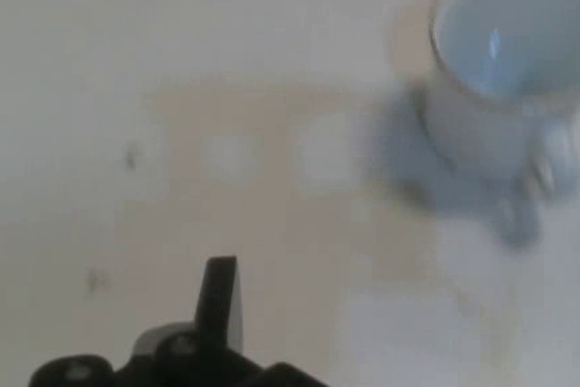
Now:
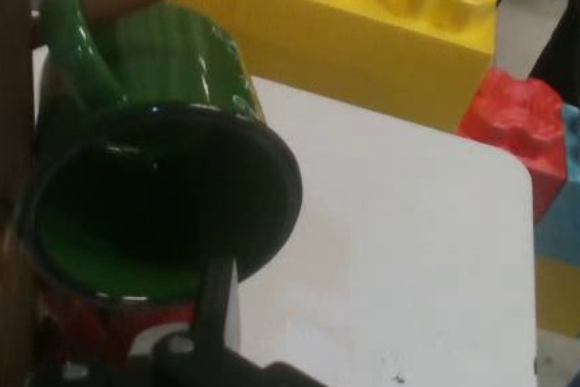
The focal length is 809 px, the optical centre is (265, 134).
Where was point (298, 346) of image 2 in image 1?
out of view
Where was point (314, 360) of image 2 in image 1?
out of view
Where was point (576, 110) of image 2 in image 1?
out of view
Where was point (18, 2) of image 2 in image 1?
out of view
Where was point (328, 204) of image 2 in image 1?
out of view
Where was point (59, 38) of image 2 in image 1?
out of view
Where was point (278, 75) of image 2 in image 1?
out of view
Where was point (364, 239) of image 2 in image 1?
out of view
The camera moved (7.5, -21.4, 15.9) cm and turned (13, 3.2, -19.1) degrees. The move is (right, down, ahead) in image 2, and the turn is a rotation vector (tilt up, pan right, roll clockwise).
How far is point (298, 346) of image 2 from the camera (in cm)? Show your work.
In image 1: out of view, so can't triangulate
Depth ≈ 49.2 cm
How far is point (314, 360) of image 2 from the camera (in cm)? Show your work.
In image 1: out of view, so can't triangulate
Depth ≈ 48.7 cm
